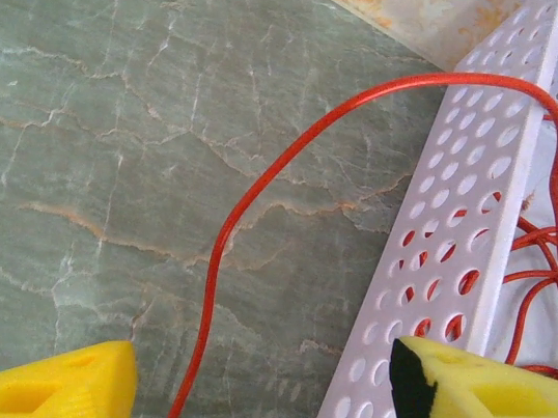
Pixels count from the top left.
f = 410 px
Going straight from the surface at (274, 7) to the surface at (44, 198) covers 15 cm.
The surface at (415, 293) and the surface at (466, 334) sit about 4 cm from each other.
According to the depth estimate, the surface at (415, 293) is 14 cm from the camera.
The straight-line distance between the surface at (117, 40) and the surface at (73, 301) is 12 cm.
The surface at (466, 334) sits 10 cm from the camera.
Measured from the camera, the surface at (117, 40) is 18 cm away.
